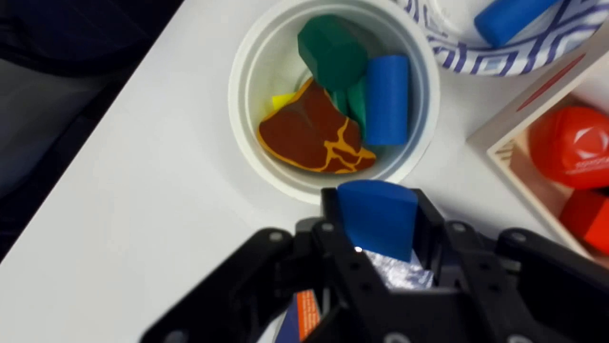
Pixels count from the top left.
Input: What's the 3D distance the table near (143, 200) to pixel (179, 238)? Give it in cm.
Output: The table near (143, 200) and pixel (179, 238) sit about 5.5 cm from each other.
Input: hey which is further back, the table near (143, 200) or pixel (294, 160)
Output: As for the table near (143, 200) and pixel (294, 160), the farther away is the table near (143, 200).
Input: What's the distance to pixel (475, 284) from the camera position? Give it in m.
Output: Pixel (475, 284) is at a depth of 0.090 m.
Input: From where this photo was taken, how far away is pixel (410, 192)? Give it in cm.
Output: The depth of pixel (410, 192) is 16.1 cm.
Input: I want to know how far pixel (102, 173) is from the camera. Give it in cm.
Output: The estimated depth of pixel (102, 173) from the camera is 36.6 cm.
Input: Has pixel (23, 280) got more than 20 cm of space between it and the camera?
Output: Yes
